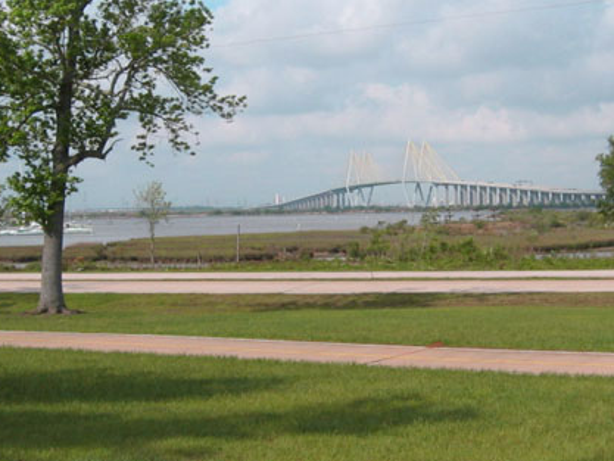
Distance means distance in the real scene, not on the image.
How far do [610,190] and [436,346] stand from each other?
94.5ft

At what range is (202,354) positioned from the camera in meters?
13.2

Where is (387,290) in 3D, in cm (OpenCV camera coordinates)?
(230, 171, 2863)

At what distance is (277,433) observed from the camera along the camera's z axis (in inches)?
303

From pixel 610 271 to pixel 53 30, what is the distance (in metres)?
20.6

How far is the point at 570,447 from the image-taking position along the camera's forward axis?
22.8 ft

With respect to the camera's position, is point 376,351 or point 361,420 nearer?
point 361,420

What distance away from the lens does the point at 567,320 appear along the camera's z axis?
17.8 metres

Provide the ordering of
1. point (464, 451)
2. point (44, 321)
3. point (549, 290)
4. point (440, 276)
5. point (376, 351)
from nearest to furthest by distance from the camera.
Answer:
point (464, 451)
point (376, 351)
point (44, 321)
point (549, 290)
point (440, 276)

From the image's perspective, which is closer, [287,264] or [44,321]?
[44,321]

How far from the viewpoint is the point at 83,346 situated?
48.3 ft

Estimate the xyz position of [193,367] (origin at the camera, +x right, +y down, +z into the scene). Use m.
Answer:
(-1.26, 1.53, 11.44)

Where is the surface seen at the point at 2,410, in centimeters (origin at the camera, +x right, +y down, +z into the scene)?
(-260, 154, 886)

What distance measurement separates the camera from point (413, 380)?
33.6 ft

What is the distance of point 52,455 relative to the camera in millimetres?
7035

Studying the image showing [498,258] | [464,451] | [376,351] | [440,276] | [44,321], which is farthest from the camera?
[498,258]

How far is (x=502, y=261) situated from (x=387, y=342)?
84.8ft

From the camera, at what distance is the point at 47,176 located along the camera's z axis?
2197 cm

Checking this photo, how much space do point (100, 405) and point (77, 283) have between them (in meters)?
27.0

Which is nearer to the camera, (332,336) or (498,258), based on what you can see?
(332,336)

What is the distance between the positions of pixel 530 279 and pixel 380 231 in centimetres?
1842

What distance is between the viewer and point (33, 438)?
7627 millimetres

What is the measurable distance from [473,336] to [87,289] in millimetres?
19559
